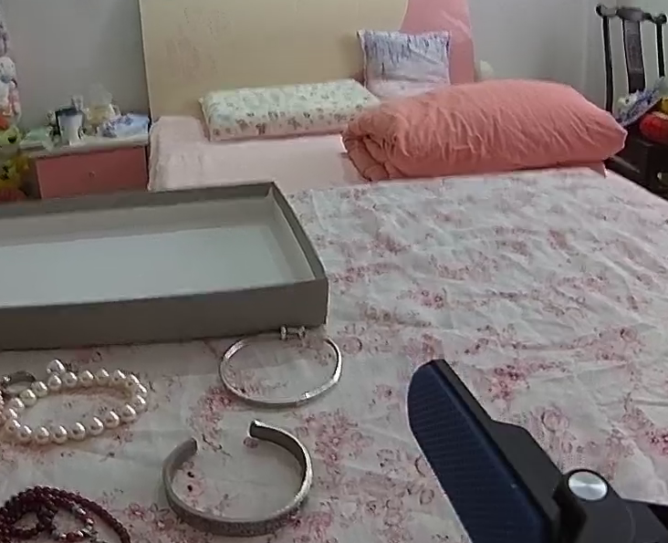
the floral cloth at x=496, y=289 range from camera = 0.41 m
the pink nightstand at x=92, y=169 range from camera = 1.94 m
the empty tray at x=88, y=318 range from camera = 0.31 m
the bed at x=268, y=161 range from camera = 1.71 m
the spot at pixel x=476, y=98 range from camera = 1.40 m
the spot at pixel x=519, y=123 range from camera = 1.33 m
